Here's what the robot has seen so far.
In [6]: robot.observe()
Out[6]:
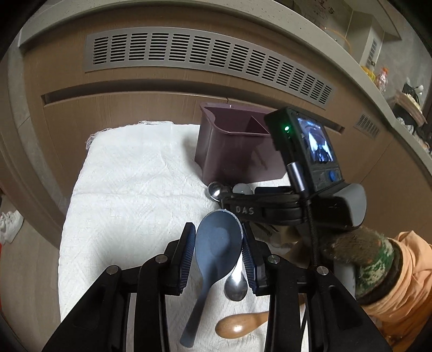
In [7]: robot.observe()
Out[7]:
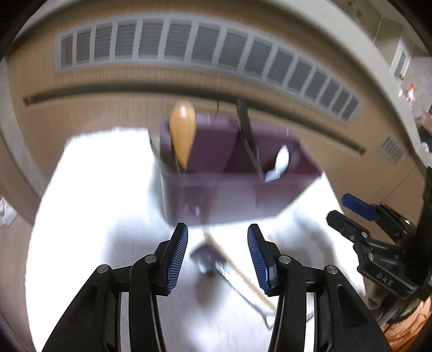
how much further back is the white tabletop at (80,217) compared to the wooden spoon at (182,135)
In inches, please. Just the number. 1.0
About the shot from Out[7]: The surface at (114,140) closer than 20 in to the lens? yep
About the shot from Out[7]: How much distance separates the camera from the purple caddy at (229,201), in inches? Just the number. 6.3
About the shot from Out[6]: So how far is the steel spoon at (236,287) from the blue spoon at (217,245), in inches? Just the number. 4.2
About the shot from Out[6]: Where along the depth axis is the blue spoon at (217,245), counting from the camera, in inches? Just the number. 4.4
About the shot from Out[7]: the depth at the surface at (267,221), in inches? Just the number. 9.6
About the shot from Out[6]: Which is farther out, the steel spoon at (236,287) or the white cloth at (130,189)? white cloth
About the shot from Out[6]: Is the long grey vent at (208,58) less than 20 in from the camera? yep
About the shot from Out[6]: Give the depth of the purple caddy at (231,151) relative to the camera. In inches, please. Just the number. 8.6
